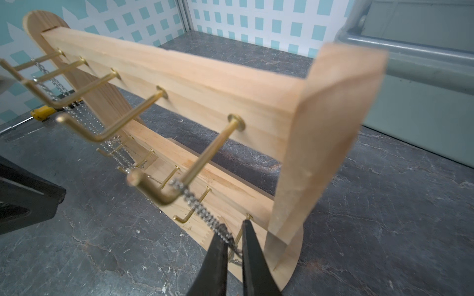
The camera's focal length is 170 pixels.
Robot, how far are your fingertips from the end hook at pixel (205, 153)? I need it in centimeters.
6.6 cm
